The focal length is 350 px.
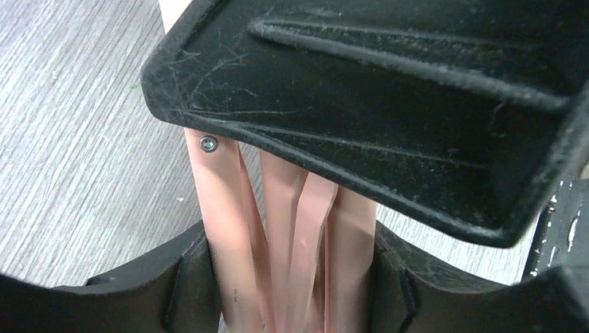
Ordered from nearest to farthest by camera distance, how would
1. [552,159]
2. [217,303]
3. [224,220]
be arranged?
1. [552,159]
2. [224,220]
3. [217,303]

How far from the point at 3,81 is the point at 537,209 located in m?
0.25

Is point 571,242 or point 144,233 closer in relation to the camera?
point 144,233

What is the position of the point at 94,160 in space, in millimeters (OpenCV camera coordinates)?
(-113, -3, 194)

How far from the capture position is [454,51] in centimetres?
4.8

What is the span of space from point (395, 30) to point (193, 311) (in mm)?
86

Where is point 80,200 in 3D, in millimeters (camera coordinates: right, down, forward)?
(-119, 19, 190)

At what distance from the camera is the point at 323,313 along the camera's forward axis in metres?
0.10

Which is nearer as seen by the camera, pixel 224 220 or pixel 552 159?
pixel 552 159

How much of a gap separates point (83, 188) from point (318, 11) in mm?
186

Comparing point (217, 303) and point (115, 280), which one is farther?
point (217, 303)

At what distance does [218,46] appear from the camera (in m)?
0.07

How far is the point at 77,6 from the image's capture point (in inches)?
8.25

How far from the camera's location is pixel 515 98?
43 millimetres

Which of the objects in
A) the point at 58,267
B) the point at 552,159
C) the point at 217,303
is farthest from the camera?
the point at 58,267

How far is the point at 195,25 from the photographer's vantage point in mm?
66

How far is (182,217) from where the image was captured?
0.20m

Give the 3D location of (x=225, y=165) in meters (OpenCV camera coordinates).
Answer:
(-0.018, 0.000, 0.091)

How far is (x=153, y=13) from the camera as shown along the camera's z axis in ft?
0.71

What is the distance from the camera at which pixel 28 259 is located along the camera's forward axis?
181mm

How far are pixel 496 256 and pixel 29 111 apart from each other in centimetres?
29.4

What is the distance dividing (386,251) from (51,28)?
22.8 centimetres

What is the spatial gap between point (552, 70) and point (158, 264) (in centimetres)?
8.7
